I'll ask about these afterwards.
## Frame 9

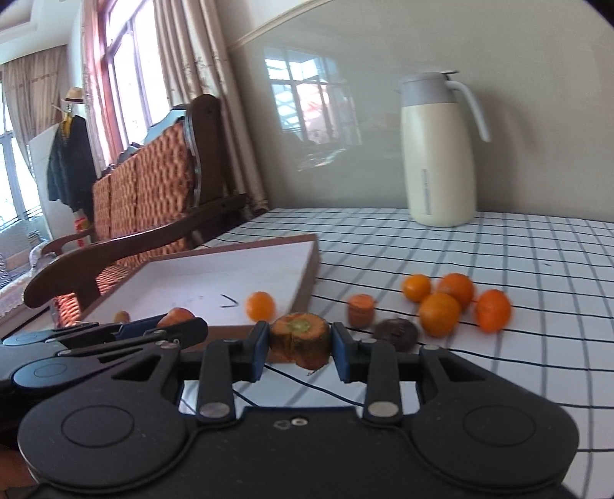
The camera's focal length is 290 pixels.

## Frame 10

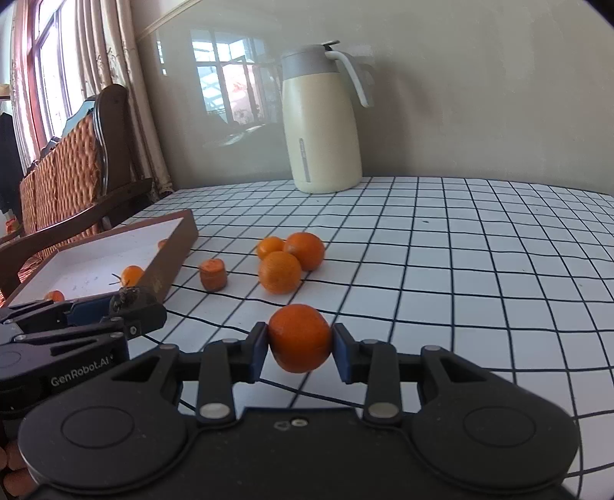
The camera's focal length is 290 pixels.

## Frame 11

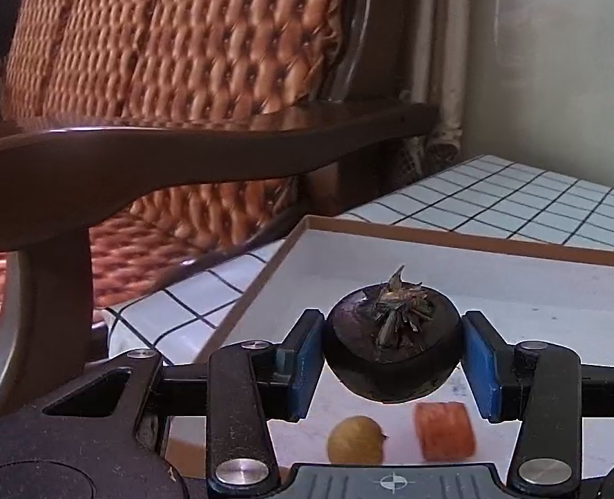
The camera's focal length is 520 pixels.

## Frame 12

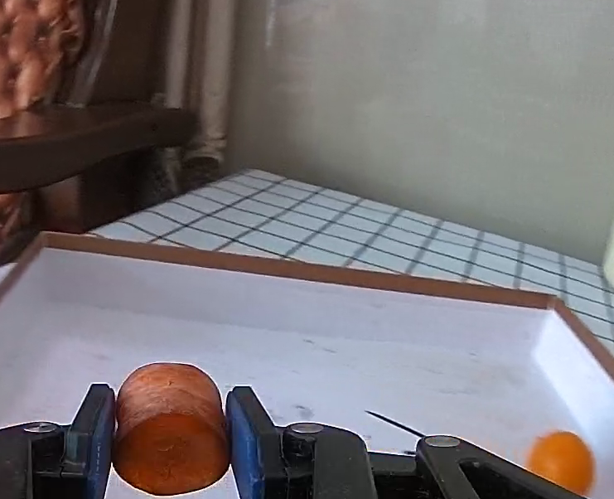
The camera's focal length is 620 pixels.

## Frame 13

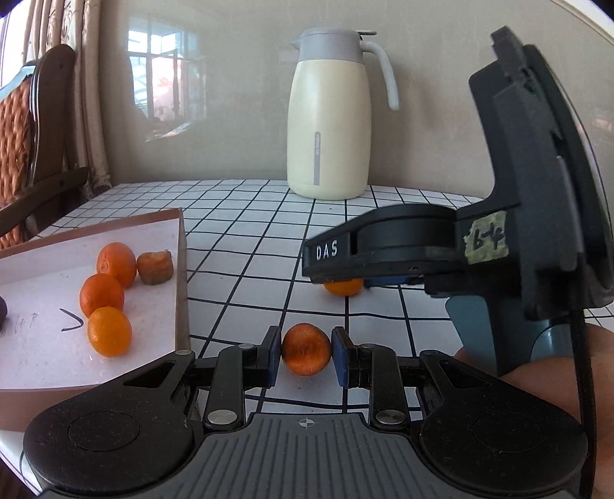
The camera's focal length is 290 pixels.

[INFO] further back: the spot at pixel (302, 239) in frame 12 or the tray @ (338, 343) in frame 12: spot at pixel (302, 239) in frame 12
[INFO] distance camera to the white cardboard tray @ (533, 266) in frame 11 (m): 0.321
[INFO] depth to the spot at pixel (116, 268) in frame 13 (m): 0.202
